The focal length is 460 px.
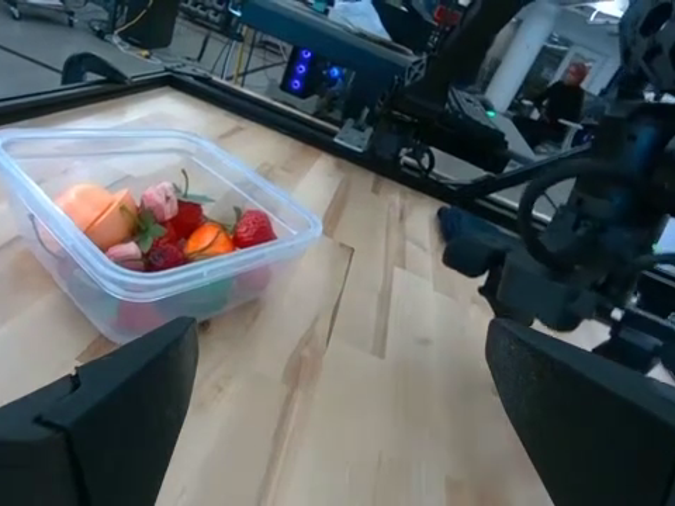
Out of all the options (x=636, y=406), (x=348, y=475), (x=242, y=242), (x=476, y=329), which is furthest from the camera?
(x=476, y=329)

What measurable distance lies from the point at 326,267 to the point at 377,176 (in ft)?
1.023

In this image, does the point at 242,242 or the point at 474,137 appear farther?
the point at 474,137

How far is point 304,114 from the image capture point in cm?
77.0

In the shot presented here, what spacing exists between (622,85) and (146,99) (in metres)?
0.569

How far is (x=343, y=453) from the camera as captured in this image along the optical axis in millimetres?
262

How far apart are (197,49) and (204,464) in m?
3.404

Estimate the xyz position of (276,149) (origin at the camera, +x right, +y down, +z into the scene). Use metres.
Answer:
(-0.088, -0.146, 0.639)

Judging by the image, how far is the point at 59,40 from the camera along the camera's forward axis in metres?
2.805

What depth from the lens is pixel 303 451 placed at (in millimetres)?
253

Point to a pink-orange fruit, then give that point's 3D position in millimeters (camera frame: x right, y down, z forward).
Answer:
(97, 211), at (-160, -28, 291)

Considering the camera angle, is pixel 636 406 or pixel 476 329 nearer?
pixel 636 406

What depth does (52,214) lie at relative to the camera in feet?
0.758

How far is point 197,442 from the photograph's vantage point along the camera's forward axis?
0.232 meters

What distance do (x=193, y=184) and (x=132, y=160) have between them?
2.16 inches

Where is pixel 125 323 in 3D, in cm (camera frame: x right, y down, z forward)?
(-12.0, 4.0, 24.8)

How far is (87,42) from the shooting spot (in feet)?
9.690

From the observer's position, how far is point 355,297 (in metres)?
0.403
